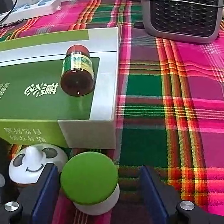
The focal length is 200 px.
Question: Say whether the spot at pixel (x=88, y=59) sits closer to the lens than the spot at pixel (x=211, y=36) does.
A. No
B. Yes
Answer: B

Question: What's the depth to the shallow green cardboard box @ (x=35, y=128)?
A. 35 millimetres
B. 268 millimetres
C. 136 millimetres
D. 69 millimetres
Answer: C

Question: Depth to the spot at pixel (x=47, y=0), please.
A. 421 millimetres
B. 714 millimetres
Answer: A

